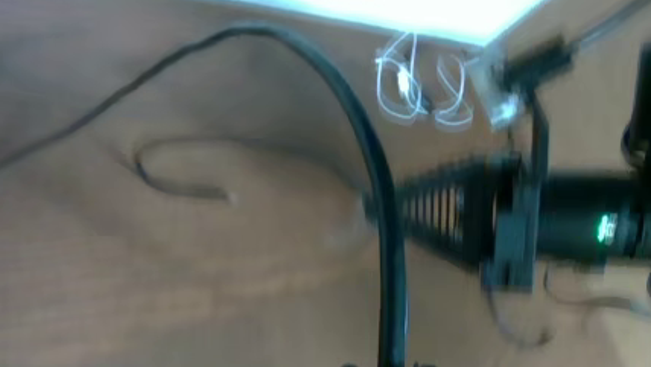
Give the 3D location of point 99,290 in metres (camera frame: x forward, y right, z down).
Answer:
(0.401, -0.173, 0.083)

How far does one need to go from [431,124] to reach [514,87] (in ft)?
1.653

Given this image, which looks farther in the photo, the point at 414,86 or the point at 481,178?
the point at 414,86

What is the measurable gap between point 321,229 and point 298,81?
0.634 ft

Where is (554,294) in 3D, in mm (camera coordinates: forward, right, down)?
(766, 379, 183)

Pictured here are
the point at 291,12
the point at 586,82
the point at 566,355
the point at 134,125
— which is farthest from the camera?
the point at 586,82

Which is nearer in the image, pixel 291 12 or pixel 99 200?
pixel 99 200

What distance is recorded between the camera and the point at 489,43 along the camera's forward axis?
970 millimetres

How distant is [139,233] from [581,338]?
702mm

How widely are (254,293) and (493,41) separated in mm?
743

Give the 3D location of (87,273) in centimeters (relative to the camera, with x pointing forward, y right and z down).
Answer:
(40.1, -18.1, 7.0)

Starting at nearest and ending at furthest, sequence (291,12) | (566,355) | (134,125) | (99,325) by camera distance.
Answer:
(99,325), (134,125), (291,12), (566,355)

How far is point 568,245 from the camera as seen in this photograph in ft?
0.838

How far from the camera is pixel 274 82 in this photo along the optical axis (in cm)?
60.1

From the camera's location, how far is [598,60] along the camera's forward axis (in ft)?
2.656

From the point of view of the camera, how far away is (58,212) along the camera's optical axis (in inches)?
16.13

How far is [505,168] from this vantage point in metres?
0.277

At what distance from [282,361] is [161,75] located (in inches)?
11.84

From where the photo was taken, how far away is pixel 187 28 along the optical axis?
0.561 m

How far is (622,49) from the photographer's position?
0.777 metres

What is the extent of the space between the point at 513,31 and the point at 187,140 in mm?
698

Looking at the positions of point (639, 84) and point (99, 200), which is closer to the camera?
point (639, 84)

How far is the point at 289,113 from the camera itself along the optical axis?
0.595m
